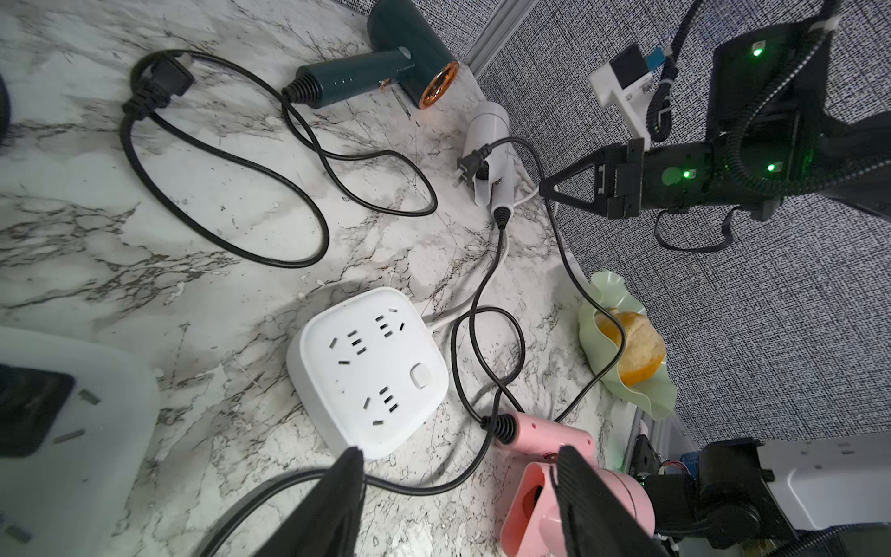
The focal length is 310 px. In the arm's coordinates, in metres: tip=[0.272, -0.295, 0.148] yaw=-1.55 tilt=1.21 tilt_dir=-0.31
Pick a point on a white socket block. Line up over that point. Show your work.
White socket block: pixel (366, 364)
Spot straight below the gripper: (300, 488)
Gap right in the image ≈ 0.014 m
Gap up in the image ≈ 0.064 m
Image right, in the arm's axes = (cos(yaw), sin(yaw)) = (cos(-1.55), sin(-1.55)) = (0.021, -1.000)
Image up, in the arm's axes = (-sin(yaw), cos(yaw)) = (1.000, 0.021)
Move = gap right × image right + gap up × image up = 0.014 × (0.021, -1.000) + 0.064 × (1.000, 0.021) = (0.064, -0.013) m
New position = tip + move = (0.272, -0.295) + (0.064, -0.013) = (0.336, -0.308) m
Length of the move = √(0.064² + (-0.013)²) = 0.065 m
Lined up before moving (within 0.02 m)? 0.065 ≥ 0.02, so no
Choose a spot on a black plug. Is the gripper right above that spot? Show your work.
Black plug: pixel (168, 80)
Spot straight below the gripper: (300, 488)
Gap right in the image ≈ -0.151 m
Gap up in the image ≈ 0.206 m
Image right, in the arm's axes = (cos(yaw), sin(yaw)) = (cos(-1.55), sin(-1.55)) = (0.021, -1.000)
Image up, in the arm's axes = (-sin(yaw), cos(yaw)) = (1.000, 0.021)
Move = gap right × image right + gap up × image up = -0.151 × (0.021, -1.000) + 0.206 × (1.000, 0.021) = (0.203, 0.155) m
New position = tip + move = (0.272, -0.295) + (0.203, 0.155) = (0.475, -0.140) m
Length of the move = √(0.203² + 0.155²) = 0.255 m
Lined up (within 0.02 m)? 0.255 ≥ 0.02, so no
